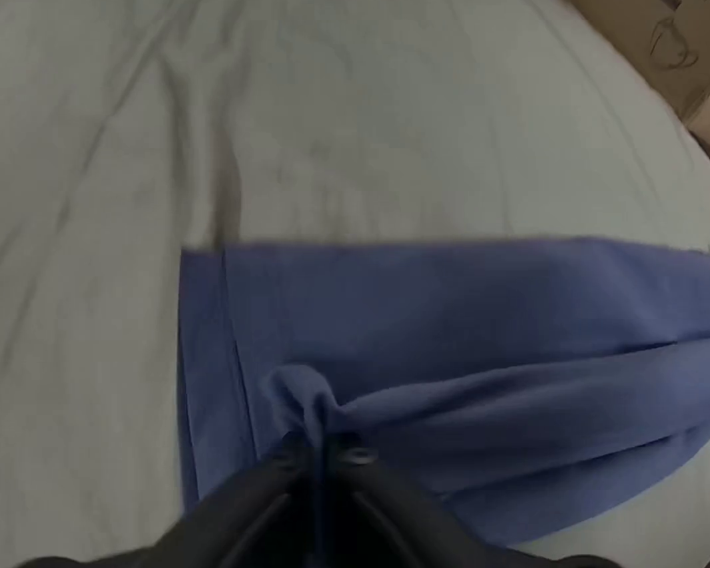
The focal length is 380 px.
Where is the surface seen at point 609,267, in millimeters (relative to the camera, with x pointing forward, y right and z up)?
(214, 167, 10)

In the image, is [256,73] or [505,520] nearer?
[505,520]

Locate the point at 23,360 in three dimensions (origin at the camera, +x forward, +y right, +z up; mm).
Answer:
(110, -131, -32)

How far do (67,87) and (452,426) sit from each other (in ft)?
0.96

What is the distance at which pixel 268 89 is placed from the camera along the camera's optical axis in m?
0.21

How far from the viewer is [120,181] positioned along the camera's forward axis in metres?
0.16

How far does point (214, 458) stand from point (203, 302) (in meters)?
0.06

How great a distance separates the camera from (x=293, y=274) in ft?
0.54

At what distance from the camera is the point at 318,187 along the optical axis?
0.18 metres

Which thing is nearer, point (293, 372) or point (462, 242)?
point (293, 372)

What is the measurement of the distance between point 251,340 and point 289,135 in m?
0.12

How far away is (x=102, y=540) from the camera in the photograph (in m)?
0.10

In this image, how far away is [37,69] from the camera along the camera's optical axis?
174 millimetres

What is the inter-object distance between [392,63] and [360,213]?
0.521ft

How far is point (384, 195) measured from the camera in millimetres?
195

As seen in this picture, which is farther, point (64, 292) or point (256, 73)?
point (256, 73)

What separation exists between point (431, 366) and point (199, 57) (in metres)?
0.24

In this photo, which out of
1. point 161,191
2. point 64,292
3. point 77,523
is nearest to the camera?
point 77,523

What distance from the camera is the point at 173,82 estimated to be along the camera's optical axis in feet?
0.64

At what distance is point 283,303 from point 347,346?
0.03 m

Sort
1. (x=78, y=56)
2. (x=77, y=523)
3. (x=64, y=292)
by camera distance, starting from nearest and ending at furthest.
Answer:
(x=77, y=523) < (x=64, y=292) < (x=78, y=56)

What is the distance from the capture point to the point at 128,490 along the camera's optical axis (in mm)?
106

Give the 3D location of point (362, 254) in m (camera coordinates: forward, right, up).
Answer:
(0.175, 0.003, 0.014)
